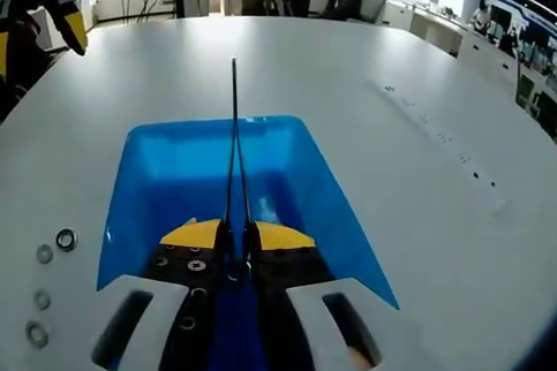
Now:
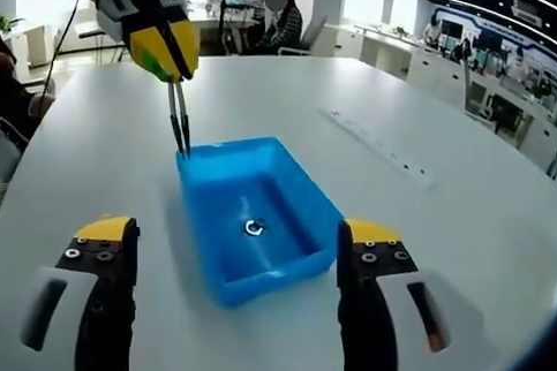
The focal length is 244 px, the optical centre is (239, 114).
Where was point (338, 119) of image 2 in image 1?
[392, 95]
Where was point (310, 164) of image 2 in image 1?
[354, 160]
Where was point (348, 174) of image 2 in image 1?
[406, 181]
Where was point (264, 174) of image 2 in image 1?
[281, 173]
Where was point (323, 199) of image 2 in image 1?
[369, 251]
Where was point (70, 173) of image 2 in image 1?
[35, 149]
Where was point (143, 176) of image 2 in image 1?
[110, 160]
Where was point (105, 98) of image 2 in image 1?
[107, 60]
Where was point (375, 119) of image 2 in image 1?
[436, 101]
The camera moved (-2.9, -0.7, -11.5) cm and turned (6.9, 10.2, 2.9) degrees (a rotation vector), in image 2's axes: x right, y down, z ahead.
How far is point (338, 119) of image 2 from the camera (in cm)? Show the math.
Same point in image 1: (392, 95)
Lens distortion: too large to triangulate
Estimated depth ≈ 47.3 cm
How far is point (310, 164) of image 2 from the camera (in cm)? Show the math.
Same point in image 1: (354, 160)
Lens distortion: too large to triangulate
Estimated depth ≈ 33.8 cm
